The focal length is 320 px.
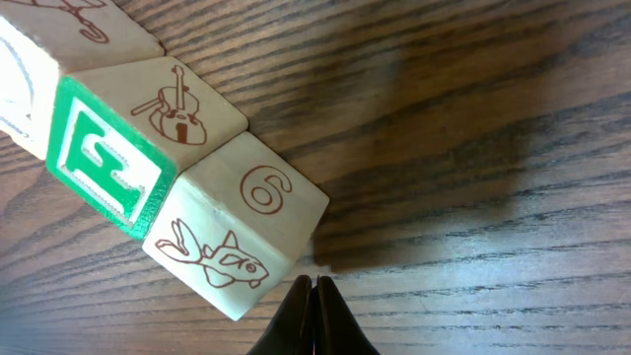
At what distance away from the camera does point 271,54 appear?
0.080 metres

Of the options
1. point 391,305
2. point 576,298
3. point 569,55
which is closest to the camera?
point 569,55

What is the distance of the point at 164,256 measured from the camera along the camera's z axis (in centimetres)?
7.0

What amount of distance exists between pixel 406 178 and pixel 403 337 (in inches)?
2.35

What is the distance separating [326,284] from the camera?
0.085m

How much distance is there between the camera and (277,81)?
0.269 ft

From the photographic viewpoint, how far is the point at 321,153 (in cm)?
8.7

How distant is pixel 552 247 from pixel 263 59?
8.6 cm

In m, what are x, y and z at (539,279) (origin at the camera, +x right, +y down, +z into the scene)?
(0.060, 0.027, 0.083)

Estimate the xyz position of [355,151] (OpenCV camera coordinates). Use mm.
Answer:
(11, -7, 84)

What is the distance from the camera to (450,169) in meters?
0.078

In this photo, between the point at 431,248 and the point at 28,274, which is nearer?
the point at 431,248

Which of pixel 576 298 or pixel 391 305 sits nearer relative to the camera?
pixel 576 298

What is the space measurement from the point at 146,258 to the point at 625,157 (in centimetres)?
15.7

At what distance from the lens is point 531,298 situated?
8.6cm

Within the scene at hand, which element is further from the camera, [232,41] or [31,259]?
[31,259]

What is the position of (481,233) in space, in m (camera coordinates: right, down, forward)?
(0.044, 0.015, 0.083)

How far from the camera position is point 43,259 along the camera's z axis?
163 mm

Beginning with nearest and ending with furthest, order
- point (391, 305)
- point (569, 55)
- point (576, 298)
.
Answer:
point (569, 55), point (576, 298), point (391, 305)

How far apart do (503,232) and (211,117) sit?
0.259 feet

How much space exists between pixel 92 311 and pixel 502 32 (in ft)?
0.713

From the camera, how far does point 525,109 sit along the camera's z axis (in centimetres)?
6.8

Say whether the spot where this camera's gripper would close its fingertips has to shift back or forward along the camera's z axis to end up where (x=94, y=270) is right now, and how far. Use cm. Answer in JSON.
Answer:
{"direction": "forward", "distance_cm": 5.8}

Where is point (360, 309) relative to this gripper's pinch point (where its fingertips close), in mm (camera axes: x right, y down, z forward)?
(16, 10, 13)

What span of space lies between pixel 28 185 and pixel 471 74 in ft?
0.576

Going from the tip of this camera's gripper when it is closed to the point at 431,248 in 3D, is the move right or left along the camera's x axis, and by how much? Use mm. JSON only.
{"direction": "right", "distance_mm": 33}

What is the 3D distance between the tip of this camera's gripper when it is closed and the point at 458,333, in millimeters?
49
